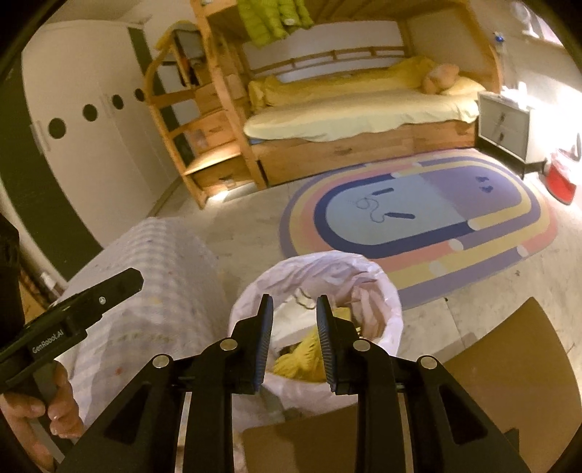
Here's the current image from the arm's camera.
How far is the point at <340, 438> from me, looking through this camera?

174 millimeters or so.

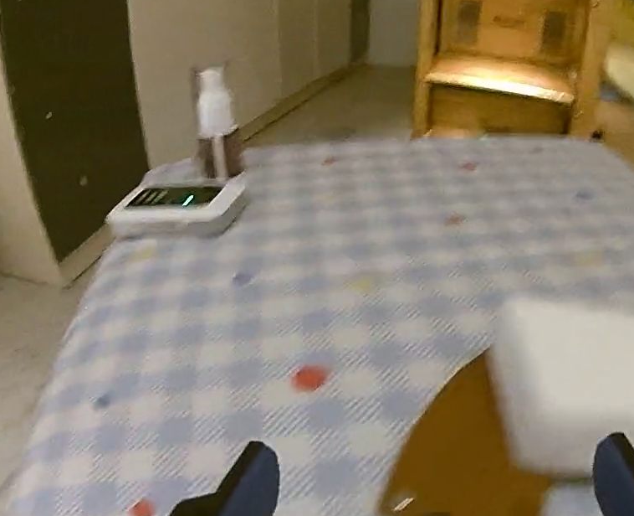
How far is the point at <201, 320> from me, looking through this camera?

261 millimeters or so.

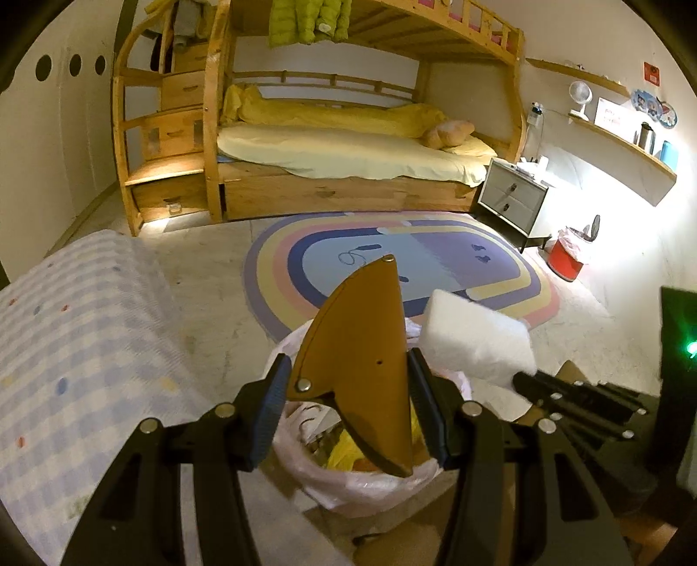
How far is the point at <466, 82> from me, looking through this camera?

1611 millimeters or so.

